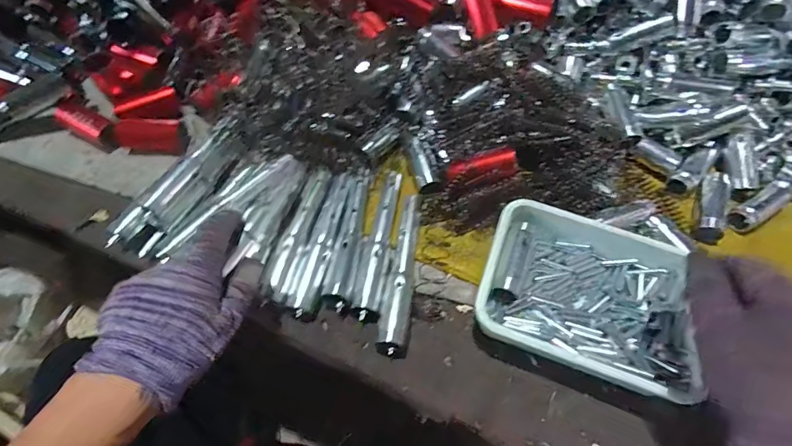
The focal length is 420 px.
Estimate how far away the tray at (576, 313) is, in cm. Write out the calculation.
Opposite edges: (474, 304), (688, 304)
Actual size ≈ 17.7 cm
Size in the image = 688 − 474 = 214 px
Distance = focal length × actual size ÷ size in the image = 420 × 17.7 ÷ 214 = 34.7 cm
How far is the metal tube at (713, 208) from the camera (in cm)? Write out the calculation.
Opposite edges: (717, 171), (705, 244)
Actual size ≈ 7.1 cm
Size in the image = √((717 − 705)² + (244 − 171)²) = 74 px
Distance = focal length × actual size ÷ size in the image = 420 × 7.1 ÷ 74 = 40.3 cm
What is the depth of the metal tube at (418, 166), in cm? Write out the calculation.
Opposite edges: (409, 133), (429, 191)
Actual size ≈ 6.1 cm
Size in the image = √((429 − 409)² + (191 − 133)²) = 61 px
Distance = focal length × actual size ÷ size in the image = 420 × 6.1 ÷ 61 = 42.0 cm
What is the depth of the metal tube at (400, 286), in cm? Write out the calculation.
Opposite edges: (407, 197), (390, 357)
Actual size ≈ 14.1 cm
Size in the image = √((407 − 390)² + (357 − 197)²) = 161 px
Distance = focal length × actual size ÷ size in the image = 420 × 14.1 ÷ 161 = 36.8 cm
